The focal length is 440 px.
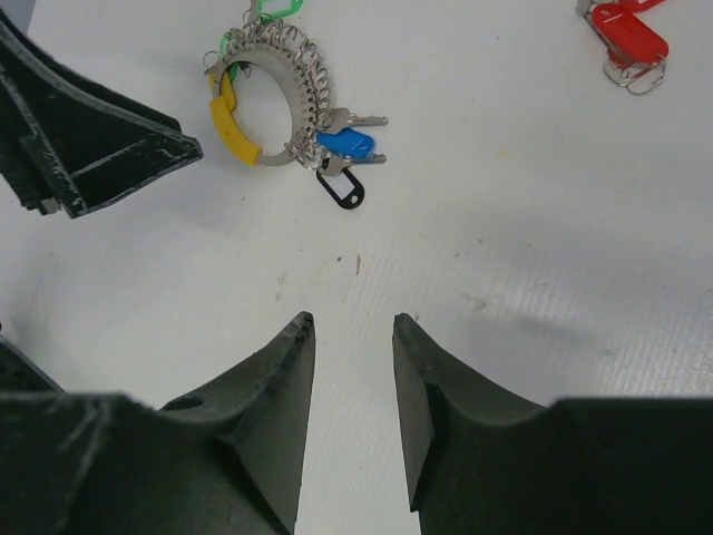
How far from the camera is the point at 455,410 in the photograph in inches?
2.73

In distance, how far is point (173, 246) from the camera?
1.316ft

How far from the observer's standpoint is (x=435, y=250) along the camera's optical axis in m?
0.281

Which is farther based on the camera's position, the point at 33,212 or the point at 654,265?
the point at 33,212

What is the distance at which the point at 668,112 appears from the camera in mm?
228

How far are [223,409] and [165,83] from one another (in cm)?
45.6

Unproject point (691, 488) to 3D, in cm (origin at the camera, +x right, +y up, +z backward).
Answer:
(2.3, -1.5, -3.0)

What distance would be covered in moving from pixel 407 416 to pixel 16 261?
0.619 m

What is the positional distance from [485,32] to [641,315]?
198 millimetres

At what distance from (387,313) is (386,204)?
7.5 cm

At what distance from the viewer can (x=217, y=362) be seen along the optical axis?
0.359m

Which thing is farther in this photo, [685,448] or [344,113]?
[344,113]

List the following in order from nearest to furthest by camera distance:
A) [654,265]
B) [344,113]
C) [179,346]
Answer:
[654,265] < [344,113] < [179,346]

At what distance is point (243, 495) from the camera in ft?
0.207

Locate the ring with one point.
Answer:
[262,106]

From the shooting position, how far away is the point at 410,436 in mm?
107

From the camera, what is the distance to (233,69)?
0.385m

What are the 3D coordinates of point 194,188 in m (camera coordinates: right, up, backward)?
(-0.150, 0.075, -0.396)
